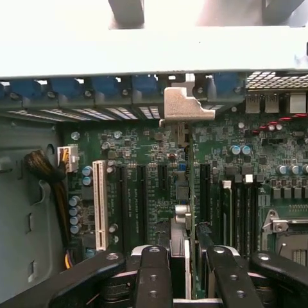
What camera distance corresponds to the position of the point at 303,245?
242 millimetres

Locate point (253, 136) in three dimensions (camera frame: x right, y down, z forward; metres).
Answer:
(0.097, -0.017, 0.242)

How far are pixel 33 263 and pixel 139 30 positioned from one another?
193mm

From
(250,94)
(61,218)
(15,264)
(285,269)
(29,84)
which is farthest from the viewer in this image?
(61,218)

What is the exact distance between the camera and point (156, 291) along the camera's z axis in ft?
0.25

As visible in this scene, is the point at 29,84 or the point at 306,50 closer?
the point at 306,50

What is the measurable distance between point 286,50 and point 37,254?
0.731ft

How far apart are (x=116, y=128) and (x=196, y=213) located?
11.4 centimetres

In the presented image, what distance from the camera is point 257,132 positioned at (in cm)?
22.5

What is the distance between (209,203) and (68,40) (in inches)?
7.47

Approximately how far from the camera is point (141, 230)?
25.0cm

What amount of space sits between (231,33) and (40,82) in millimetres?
99

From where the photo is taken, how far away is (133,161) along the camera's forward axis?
0.819 feet

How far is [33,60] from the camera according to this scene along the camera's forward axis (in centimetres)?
9.8

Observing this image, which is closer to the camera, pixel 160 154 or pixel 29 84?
pixel 29 84

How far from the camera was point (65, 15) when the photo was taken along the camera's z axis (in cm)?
26.3

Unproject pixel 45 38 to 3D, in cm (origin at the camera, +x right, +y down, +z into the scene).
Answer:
(-4.1, -4.4, 9.7)

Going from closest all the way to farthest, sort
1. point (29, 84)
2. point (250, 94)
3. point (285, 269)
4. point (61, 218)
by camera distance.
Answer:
point (285, 269) → point (29, 84) → point (250, 94) → point (61, 218)

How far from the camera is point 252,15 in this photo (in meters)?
0.25

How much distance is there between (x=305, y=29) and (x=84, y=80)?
0.10 meters

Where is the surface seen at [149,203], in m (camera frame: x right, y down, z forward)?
(-0.004, 0.049, 0.250)

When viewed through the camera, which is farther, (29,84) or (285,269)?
(29,84)

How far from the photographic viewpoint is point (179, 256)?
0.11 metres
